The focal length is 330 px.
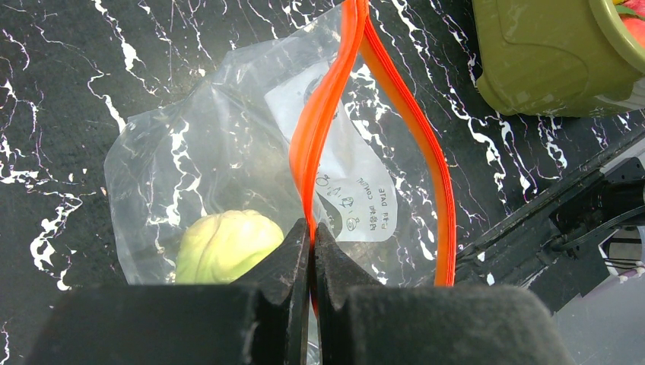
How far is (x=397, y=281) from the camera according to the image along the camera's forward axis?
359 mm

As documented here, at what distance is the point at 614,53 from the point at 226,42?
1.176ft

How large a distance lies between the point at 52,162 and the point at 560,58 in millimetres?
480

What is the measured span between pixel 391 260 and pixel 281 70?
23.9 centimetres

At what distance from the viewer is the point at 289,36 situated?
0.365 metres

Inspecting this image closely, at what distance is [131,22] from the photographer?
1.051 feet

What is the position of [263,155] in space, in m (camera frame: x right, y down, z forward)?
(-0.054, -0.031, 0.333)

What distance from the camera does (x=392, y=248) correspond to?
36.3cm

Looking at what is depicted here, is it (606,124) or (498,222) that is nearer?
(498,222)

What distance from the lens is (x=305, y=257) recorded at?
9.9cm

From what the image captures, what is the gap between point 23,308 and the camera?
0.264m

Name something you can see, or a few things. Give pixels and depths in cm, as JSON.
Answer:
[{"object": "pale green fruit", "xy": [226, 245], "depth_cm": 24.3}, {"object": "red-orange zipper", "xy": [323, 113], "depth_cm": 12.6}, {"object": "olive tub", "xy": [548, 61], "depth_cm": 32.5}]

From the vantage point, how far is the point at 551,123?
1.509 ft

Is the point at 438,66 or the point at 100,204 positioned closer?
the point at 100,204

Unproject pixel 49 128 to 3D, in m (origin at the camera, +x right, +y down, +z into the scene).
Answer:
(-0.236, -0.051, 0.287)

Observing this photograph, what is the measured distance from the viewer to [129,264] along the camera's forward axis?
0.290 metres

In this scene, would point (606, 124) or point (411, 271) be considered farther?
point (606, 124)

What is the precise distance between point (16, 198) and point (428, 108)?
0.426 metres
